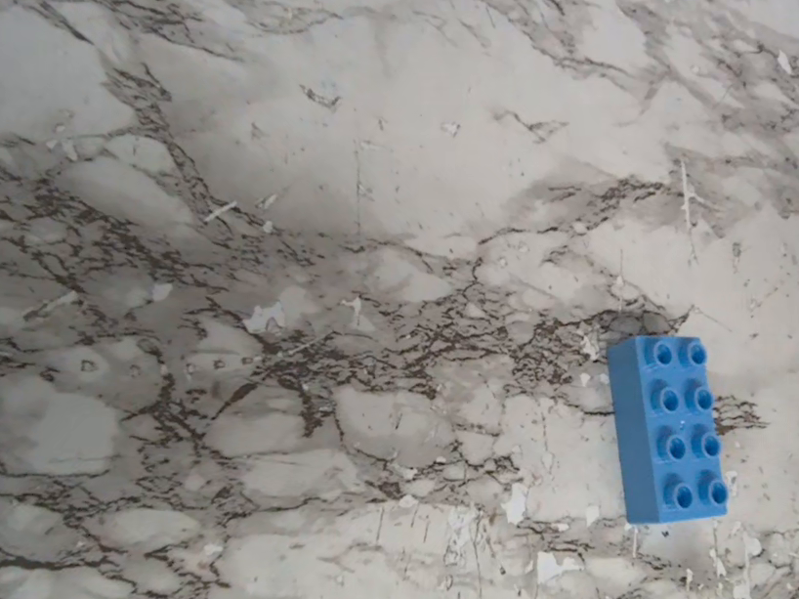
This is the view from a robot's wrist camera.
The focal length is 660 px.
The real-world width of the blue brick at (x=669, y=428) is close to 3.6 cm.
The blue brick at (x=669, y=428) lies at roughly 24.0 cm from the camera.
